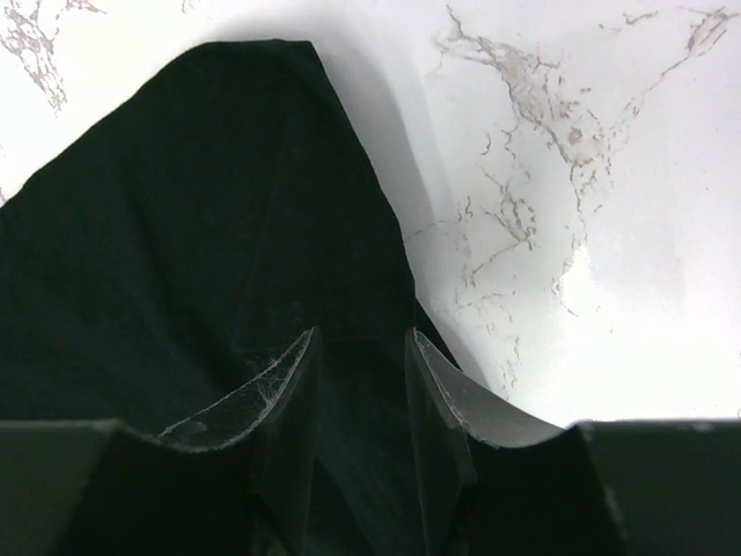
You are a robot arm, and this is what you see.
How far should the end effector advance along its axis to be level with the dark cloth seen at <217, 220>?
Around 6.7 cm.
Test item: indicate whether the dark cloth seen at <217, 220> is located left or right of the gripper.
Left.
